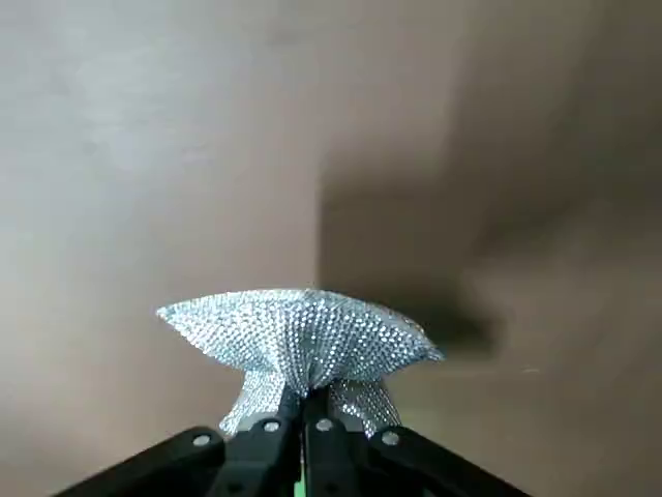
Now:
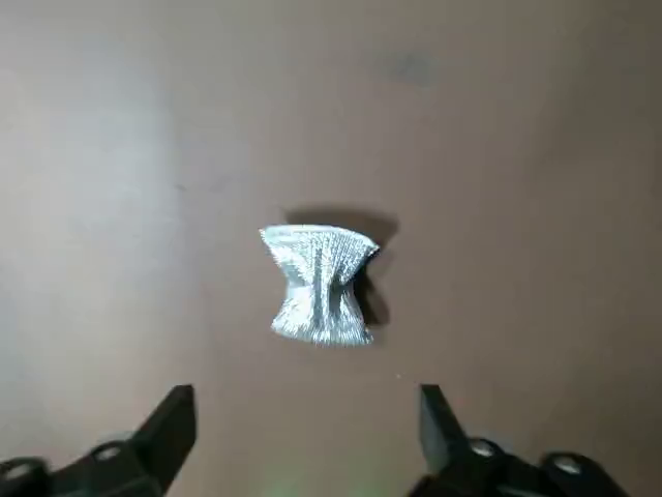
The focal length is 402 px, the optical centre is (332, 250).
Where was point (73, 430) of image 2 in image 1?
[27, 411]
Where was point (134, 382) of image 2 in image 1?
[87, 359]
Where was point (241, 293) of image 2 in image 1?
[234, 217]
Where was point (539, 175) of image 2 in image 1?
out of view
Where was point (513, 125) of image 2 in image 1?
out of view
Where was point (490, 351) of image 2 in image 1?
out of view
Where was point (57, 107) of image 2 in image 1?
out of view
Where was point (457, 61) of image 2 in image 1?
out of view
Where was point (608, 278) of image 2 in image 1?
out of view
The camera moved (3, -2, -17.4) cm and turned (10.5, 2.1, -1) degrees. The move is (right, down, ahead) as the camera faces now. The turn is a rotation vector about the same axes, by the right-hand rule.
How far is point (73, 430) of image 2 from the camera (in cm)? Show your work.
Same point in image 1: (27, 411)
Lens distortion: small
Without the rotation = (27, 411) rotated by (-10.5, -2.1, 1) degrees = (-33, 505)
Shift in x = -33 − 73 = -106 px
Pixels from centre = -33 − 332 = -365 px
Depth = (focal length × move right − pixels from centre × move ahead) / shift = (402 × 3 − (-365) × (-17.4)) / (-106) = (1206 − 6351) / (-106) = -5145 / (-106) = 48.5 cm
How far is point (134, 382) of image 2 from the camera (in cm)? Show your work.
Same point in image 1: (87, 359)
Lens distortion: small
Without the rotation = (87, 359) rotated by (-10.5, -2.1, 1) degrees = (45, 442)
Shift in x = 45 − 134 = -89 px
Pixels from centre = 45 − 332 = -287 px
Depth = (focal length × move right − pixels from centre × move ahead) / shift = (402 × 3 − (-287) × (-17.4)) / (-89) = (1206 − 4993.8) / (-89) = -3787.8 / (-89) = 42.6 cm
